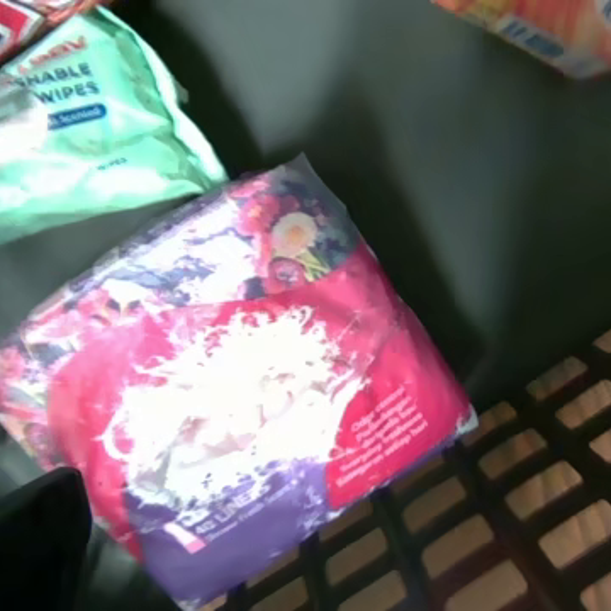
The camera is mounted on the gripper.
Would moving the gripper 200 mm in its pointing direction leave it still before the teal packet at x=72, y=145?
no
